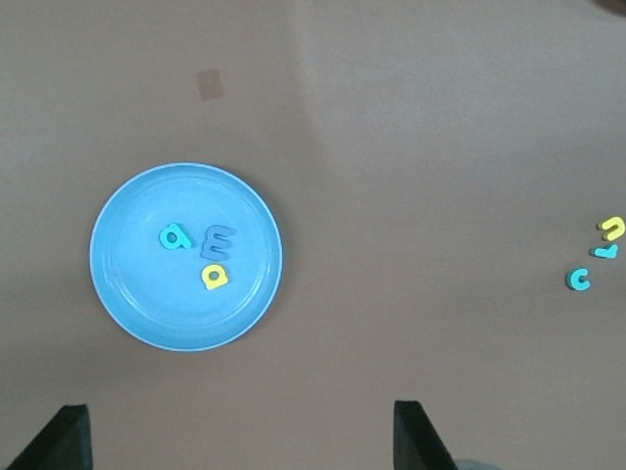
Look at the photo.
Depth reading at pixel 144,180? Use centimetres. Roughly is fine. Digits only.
52
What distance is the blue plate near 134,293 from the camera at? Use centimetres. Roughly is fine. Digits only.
54
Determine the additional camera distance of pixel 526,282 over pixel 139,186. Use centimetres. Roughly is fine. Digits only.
8
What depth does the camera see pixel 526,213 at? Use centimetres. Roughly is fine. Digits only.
59
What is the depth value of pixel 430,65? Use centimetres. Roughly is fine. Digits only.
55
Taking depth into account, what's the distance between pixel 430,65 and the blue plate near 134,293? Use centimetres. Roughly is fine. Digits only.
40
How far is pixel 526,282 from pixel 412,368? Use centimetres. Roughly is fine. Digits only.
16
